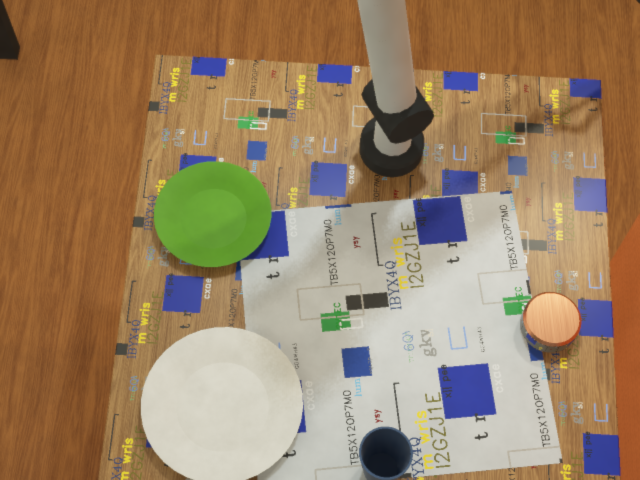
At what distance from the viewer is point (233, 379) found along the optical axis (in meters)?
1.692

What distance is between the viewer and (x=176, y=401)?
1.676 meters

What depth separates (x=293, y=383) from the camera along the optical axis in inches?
66.01

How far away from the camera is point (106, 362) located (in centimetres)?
265.8

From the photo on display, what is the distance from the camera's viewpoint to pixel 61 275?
274.4 centimetres

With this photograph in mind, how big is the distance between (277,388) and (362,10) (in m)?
0.558

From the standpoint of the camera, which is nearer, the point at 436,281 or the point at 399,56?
the point at 399,56

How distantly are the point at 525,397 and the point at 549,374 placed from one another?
0.051 metres

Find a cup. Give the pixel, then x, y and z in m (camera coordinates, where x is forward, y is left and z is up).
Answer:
[385,453], at (1.650, -0.092, -0.299)

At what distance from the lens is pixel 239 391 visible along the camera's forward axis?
1.684 m

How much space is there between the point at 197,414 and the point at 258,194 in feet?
1.156

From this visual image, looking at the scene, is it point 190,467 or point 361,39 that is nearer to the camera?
point 190,467

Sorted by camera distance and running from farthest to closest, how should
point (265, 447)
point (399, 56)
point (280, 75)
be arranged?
point (280, 75), point (265, 447), point (399, 56)

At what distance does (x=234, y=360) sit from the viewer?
170.2 centimetres

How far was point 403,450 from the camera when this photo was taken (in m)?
1.597

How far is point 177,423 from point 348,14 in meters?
1.658

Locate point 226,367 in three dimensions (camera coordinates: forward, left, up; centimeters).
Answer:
(169.9, 13.5, -18.4)

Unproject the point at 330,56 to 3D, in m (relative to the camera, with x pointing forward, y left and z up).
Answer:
(3.007, -0.027, 0.469)

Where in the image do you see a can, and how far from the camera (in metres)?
(550, 322), 1.703 metres
